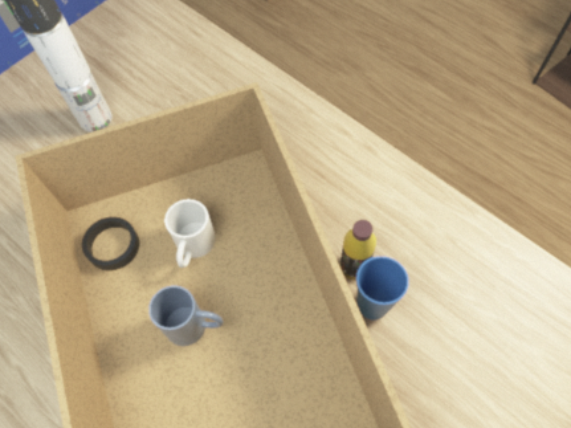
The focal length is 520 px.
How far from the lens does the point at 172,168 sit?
3.166ft

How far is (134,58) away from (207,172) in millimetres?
343

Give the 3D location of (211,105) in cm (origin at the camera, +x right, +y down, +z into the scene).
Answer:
(-12.2, -17.6, 86.4)

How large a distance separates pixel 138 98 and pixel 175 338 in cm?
54.1

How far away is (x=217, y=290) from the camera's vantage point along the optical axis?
0.87m

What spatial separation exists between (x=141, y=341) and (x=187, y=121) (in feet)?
1.22

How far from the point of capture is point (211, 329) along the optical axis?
83.9 cm

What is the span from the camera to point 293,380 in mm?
793

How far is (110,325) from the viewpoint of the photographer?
84.8cm

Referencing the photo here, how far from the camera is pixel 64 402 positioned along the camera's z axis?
0.63 meters

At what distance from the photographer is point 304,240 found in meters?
0.87

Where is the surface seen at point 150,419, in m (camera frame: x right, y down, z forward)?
(-0.209, 0.318, 0.771)

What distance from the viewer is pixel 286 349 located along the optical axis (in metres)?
0.82
